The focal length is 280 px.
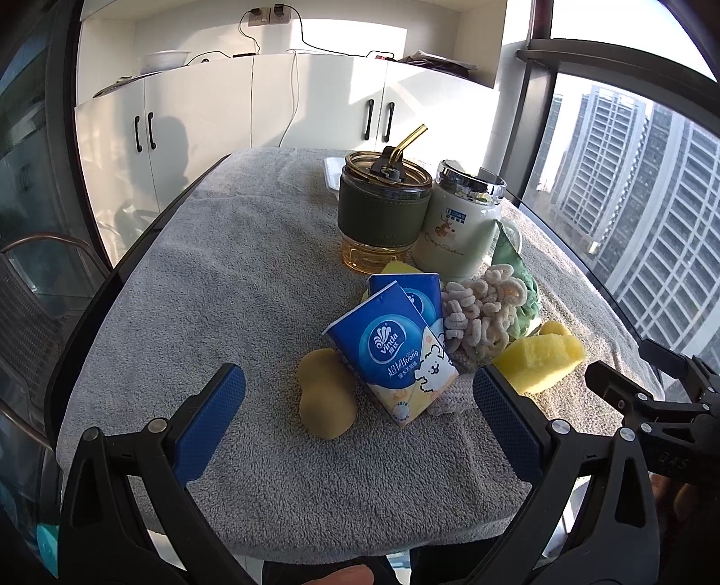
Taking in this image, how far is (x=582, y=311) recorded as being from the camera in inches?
11.50

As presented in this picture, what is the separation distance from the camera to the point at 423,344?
0.16 m

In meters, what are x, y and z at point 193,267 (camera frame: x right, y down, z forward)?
(-0.175, -0.022, 0.260)

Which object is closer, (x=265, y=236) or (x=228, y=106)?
(x=265, y=236)

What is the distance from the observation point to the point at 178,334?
0.20 m

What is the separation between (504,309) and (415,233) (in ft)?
0.39

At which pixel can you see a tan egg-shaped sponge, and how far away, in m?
(325, 401), 0.150 m

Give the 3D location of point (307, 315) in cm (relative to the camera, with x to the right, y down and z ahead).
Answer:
(-4.3, 2.5, 23.8)

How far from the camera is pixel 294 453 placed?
0.490ft

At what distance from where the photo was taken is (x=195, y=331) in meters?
0.21

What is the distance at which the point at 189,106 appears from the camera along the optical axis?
595 millimetres

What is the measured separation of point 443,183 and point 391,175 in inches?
2.32

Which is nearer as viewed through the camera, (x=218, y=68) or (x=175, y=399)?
(x=175, y=399)

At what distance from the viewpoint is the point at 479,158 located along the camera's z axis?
2.681 feet

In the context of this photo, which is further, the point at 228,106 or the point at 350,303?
the point at 228,106

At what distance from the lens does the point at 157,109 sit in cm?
56.6

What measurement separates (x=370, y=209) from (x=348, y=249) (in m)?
0.06

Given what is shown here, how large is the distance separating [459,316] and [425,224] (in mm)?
127
